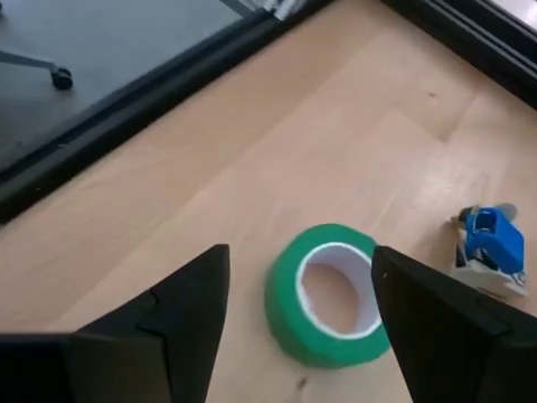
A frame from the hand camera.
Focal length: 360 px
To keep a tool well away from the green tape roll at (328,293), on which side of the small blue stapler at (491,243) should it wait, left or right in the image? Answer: Right
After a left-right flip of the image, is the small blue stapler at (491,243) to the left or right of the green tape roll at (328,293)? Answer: Left
